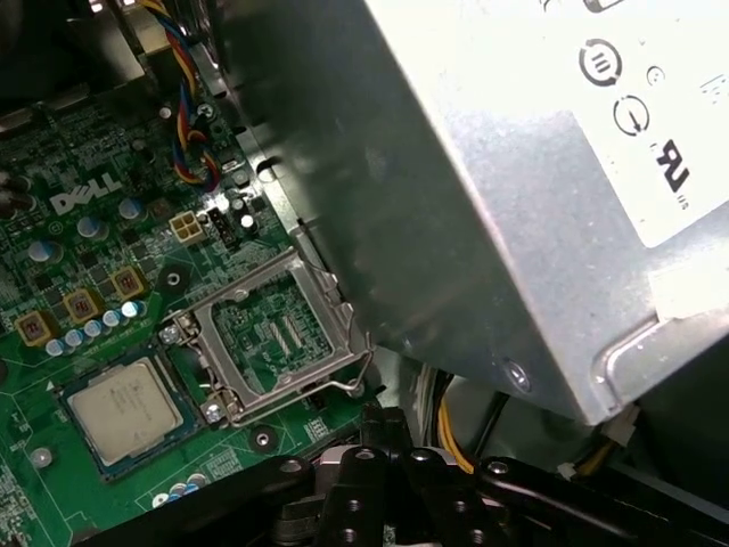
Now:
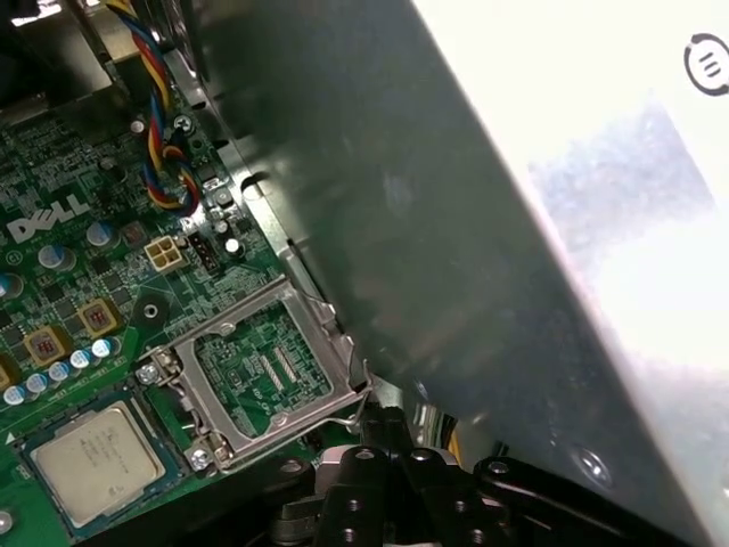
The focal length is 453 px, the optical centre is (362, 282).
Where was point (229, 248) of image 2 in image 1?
[244, 224]
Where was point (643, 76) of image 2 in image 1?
[545, 70]
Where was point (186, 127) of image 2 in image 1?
[208, 114]
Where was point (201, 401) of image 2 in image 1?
[216, 360]
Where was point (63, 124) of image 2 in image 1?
[100, 110]
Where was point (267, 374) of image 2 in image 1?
[275, 339]
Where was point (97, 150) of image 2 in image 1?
[129, 134]
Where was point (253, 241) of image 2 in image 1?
[266, 218]
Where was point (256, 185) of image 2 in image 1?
[271, 168]
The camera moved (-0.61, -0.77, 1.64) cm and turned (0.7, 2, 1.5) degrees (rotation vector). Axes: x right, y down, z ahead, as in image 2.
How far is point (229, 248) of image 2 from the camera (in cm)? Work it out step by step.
Same point in image 1: (244, 224)
Lens distortion: small
Corrected for the turn = (244, 224) rotated by (-0.7, -2, -1.5) degrees = (226, 232)
Shift in y = 232 - 248 = -16 px
Pixels from centre = 232 - 282 = -50 px
Depth = (focal length · move down - pixels from centre · move ahead) / shift = (453 · (-0.77) - (-50) · 1.64) / (-16) = (-348.81 - (-82)) / (-16) = -266.81 / (-16) = 16.7 cm
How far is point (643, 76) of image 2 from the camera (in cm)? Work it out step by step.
Same point in image 1: (545, 70)
Lens distortion: small
Corrected for the turn = (545, 70) rotated by (-0.7, -2, -1.5) degrees = (520, 75)
Shift in x = 520 - 643 = -123 px
Pixels from centre = 520 - 362 = 158 px
Depth = (focal length · move right - pixels from centre · move ahead) / shift = (453 · (-0.61) - 158 · 1.64) / (-123) = (-276.33 - 259.12) / (-123) = -535.45 / (-123) = 4.4 cm
